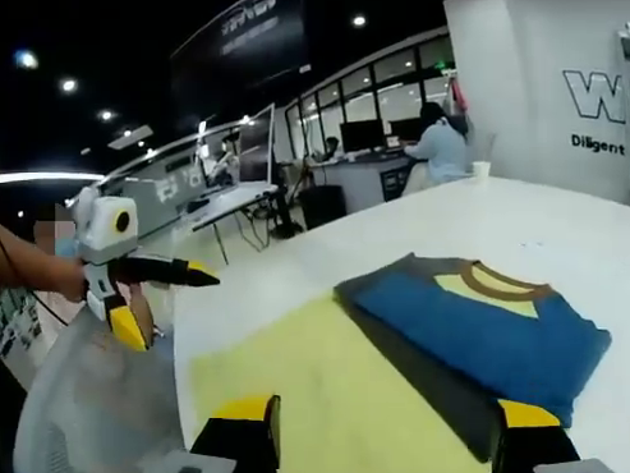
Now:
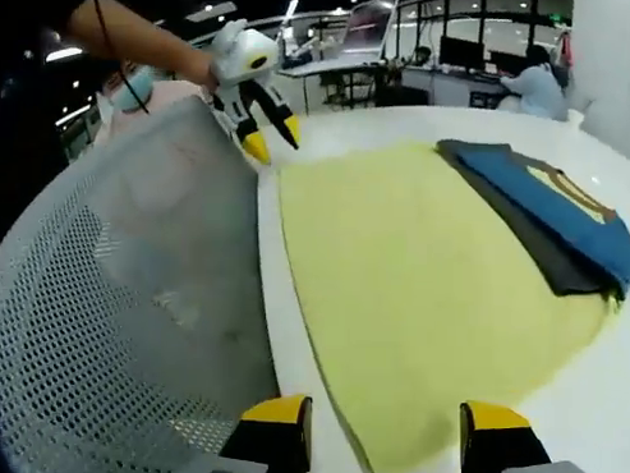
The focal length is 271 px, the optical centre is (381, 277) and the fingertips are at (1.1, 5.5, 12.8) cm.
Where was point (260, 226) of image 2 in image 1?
[183, 434]
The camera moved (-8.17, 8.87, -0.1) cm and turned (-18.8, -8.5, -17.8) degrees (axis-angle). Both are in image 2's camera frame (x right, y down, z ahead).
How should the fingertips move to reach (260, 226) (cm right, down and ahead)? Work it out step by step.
In image 1: (183, 434)
Lens distortion: too large to triangulate
Depth by eye ≈ 24.9 cm
Right of the camera ≈ -12.1 cm
Down from the camera ≈ -5.1 cm
From the fingertips = (right, down, depth) − fingertips = (-12.1, -5.1, 24.9) − (1.1, 5.5, 12.8) = (-13.2, -10.6, 12.1) cm
If I closed now, would that point be between the fingertips? no
